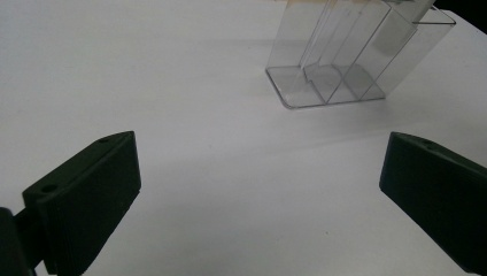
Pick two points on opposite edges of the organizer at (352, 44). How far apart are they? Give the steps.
Physical size ≈ 13.7 cm
Edge pixels: (271, 54), (426, 54)
Apparent size = 426 − 271 = 155 px
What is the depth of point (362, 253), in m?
0.162
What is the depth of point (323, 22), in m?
0.174
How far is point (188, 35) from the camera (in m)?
0.264
